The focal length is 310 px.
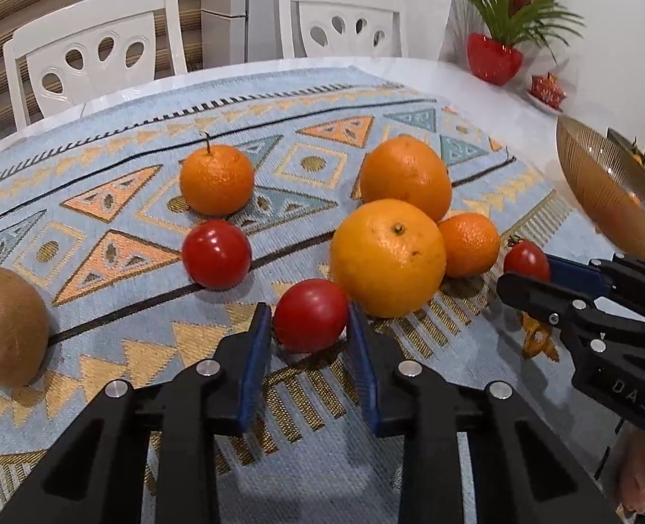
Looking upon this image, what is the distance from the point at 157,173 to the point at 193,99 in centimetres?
15.6

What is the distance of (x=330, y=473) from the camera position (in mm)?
102

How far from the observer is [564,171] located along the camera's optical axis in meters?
0.272

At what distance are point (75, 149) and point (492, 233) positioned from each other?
12.99 inches

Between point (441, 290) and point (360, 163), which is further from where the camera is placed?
point (360, 163)

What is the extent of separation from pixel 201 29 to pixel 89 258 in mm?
1624

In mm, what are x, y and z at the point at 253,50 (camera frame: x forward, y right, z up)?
(887, -238, 747)

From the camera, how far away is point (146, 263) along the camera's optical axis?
150mm

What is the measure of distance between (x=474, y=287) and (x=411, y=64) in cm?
57.7

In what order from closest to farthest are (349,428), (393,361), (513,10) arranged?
(393,361), (349,428), (513,10)

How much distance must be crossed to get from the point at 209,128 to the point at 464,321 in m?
0.242

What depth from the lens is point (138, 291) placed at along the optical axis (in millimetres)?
139

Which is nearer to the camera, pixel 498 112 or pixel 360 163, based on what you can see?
pixel 360 163

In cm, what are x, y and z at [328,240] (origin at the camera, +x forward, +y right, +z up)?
(17.7, 0.3, 1.2)

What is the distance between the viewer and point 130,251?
152mm

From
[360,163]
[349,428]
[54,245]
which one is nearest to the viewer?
[349,428]

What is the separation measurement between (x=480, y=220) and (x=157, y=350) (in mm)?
175

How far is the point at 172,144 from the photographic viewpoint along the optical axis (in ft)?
0.702

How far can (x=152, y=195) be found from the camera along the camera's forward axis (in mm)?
179

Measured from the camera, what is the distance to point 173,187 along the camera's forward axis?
0.613 feet

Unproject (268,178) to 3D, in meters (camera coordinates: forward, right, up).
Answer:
(0.205, -0.037, 0.058)

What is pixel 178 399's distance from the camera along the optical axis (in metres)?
0.063

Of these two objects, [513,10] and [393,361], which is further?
[513,10]
